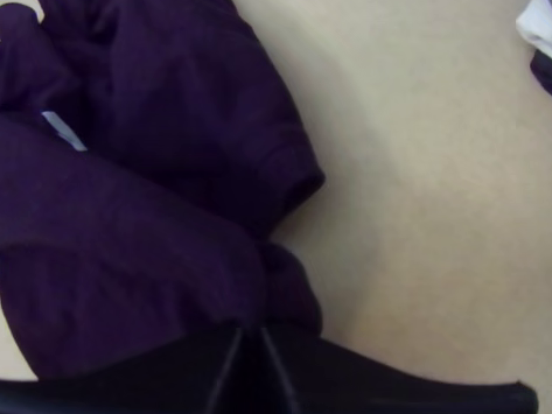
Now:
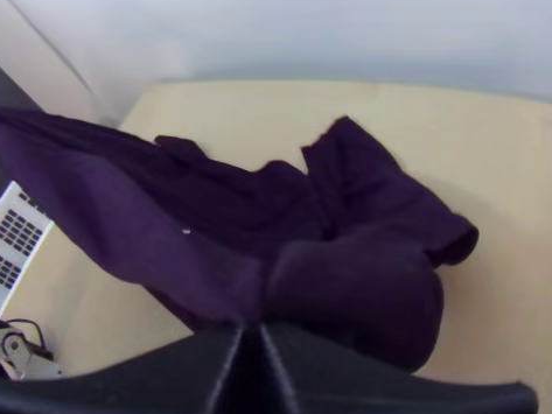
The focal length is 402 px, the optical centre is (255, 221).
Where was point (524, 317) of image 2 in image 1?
[459, 244]
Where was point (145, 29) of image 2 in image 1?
out of view
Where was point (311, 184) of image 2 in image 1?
[36, 40]
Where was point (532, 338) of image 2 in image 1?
[482, 293]
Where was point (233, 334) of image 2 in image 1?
on the gripper
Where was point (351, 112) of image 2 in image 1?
out of view
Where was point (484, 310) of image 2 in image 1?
[363, 232]
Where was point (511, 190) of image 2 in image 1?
out of view
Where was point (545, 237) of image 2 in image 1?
[485, 64]
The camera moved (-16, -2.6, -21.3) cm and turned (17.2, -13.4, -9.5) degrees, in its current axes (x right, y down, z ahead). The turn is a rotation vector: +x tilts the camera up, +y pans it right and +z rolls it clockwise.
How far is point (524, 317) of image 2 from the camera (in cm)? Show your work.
Same point in image 1: (459, 244)
Lens distortion: too large to triangulate
Depth by eye ≈ 34.3 cm
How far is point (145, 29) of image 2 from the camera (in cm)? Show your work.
Same point in image 1: out of view, so can't triangulate
Depth by eye ≈ 83.3 cm
